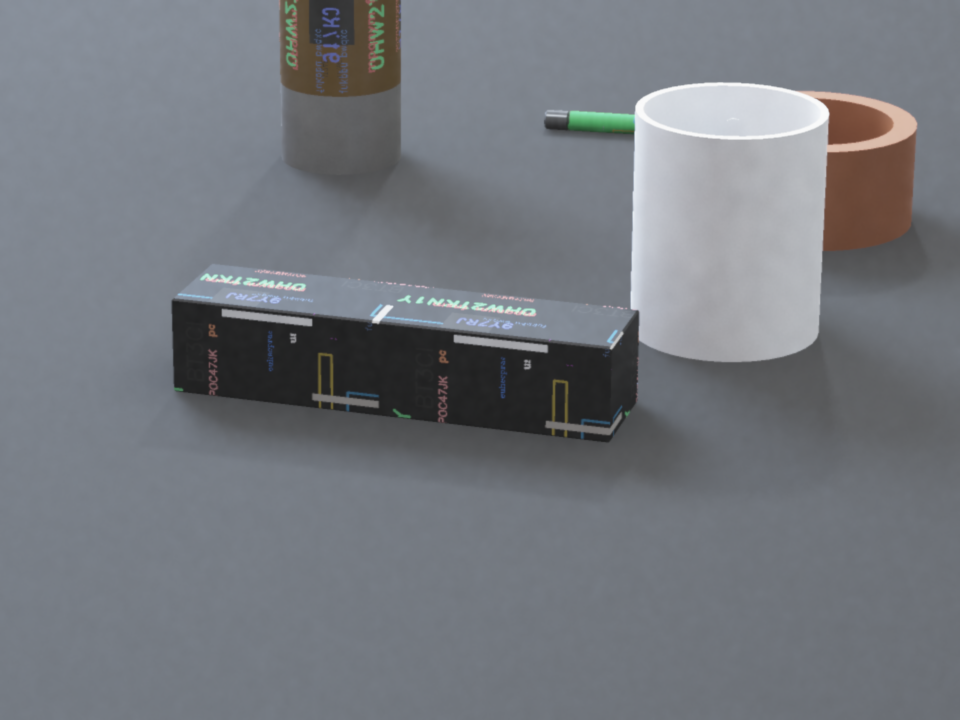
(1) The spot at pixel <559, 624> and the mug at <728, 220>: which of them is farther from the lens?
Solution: The mug at <728, 220>.
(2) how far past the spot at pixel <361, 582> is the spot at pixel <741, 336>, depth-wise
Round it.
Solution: 0.2 metres.
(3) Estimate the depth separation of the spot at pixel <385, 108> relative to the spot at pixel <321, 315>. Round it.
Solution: 0.3 metres.
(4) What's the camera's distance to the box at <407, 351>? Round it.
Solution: 1.3 metres.
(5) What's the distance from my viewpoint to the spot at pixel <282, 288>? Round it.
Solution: 1.4 metres.
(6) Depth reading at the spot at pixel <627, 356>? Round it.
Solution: 1.3 metres.
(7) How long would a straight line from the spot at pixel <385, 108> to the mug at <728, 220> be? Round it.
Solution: 0.3 metres.
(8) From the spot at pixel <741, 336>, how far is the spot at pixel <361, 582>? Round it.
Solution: 0.3 metres.
